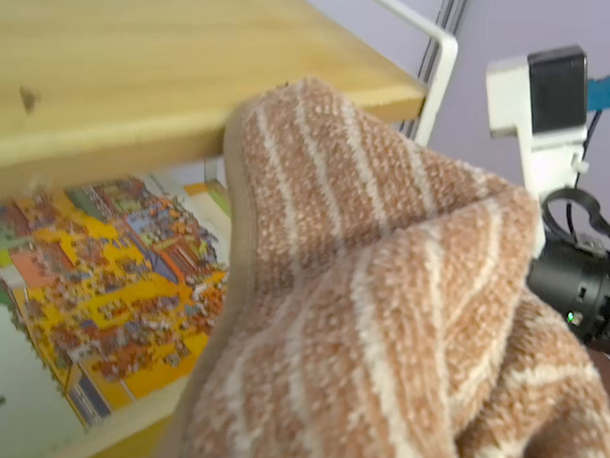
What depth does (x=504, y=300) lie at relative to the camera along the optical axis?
73 millimetres

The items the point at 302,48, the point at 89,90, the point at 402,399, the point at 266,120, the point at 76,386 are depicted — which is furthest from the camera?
the point at 76,386

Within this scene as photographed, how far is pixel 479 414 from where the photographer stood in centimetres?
6.6

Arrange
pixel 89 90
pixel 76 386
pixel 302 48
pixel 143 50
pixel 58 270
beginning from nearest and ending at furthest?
pixel 89 90 < pixel 143 50 < pixel 302 48 < pixel 76 386 < pixel 58 270

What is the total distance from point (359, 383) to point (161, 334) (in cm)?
25.3

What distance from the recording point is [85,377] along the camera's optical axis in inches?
10.43

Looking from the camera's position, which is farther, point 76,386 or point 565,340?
point 76,386

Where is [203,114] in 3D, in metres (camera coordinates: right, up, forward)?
(-0.030, 0.033, 0.157)

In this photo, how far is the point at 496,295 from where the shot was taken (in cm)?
7.2

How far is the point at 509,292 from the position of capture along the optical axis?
0.245 ft

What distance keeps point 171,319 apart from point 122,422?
65 mm

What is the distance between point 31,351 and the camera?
0.272m

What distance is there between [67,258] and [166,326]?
0.078 m

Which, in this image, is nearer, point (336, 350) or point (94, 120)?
point (336, 350)

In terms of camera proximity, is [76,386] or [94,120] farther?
[76,386]

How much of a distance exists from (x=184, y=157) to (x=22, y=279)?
200 millimetres

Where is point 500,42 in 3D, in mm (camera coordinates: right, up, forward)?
(306, 269, 690)

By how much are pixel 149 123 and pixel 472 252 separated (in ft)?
0.359

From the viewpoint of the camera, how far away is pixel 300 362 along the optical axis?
0.061 m

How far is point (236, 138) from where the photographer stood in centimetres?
13.5

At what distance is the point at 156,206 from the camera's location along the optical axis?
36.9cm

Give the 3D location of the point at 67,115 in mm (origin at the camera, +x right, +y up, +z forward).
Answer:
(-63, 28, 143)

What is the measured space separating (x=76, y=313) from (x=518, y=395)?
0.916ft
